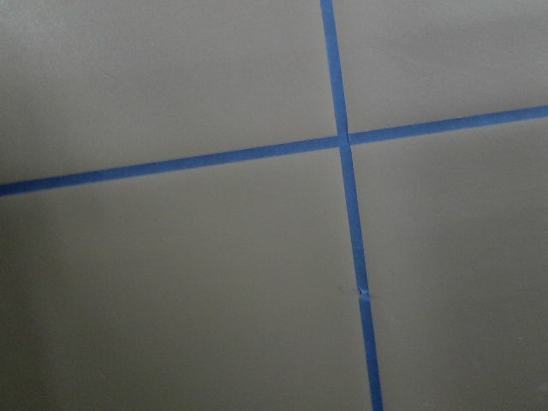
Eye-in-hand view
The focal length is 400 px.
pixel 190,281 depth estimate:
14 inches
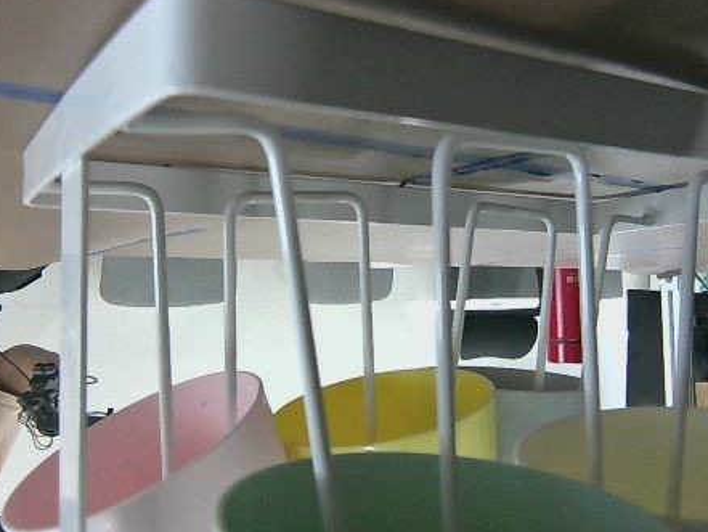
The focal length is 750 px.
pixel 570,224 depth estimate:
12 inches
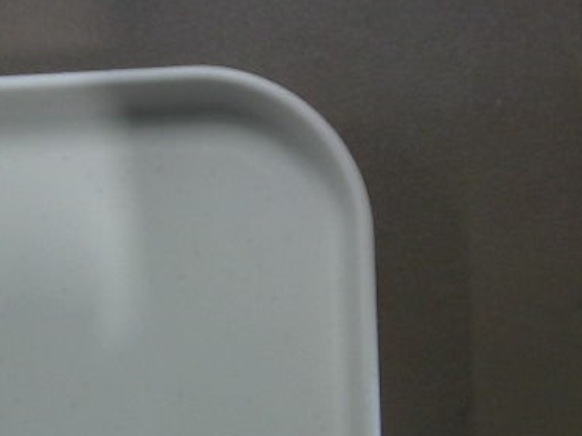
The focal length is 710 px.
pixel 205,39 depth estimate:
6 inches
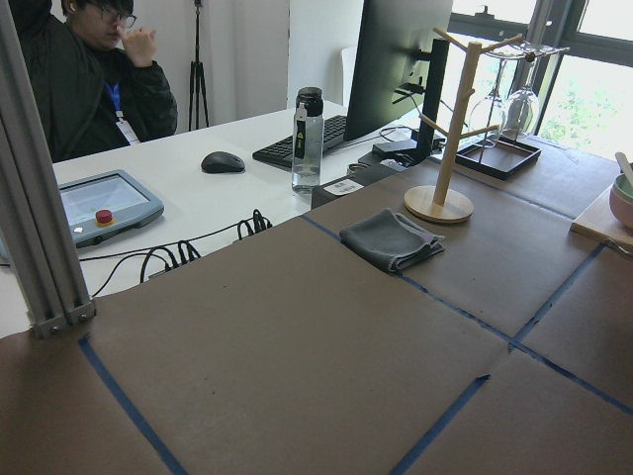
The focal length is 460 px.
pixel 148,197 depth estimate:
38 inches
